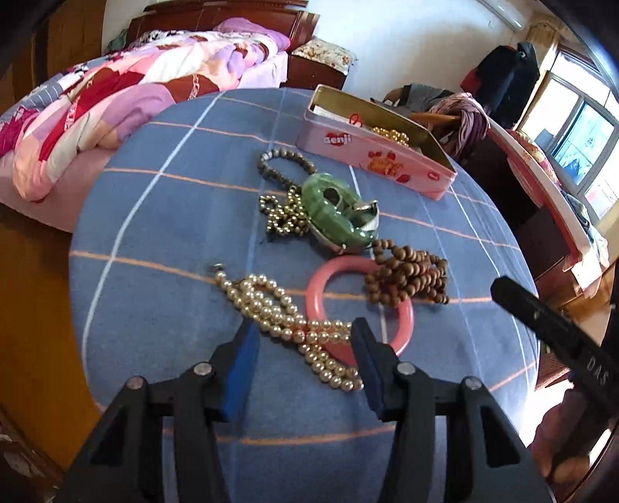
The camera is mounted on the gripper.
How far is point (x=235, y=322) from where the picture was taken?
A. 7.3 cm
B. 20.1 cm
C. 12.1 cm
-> C
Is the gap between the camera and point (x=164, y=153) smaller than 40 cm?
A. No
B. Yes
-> B
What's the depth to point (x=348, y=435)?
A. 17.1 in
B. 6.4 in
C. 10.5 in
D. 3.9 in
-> D
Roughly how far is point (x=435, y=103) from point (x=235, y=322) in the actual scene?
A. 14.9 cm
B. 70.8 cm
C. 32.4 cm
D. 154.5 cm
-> D
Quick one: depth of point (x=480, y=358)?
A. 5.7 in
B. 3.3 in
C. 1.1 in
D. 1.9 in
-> A
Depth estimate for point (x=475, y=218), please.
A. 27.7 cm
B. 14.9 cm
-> A
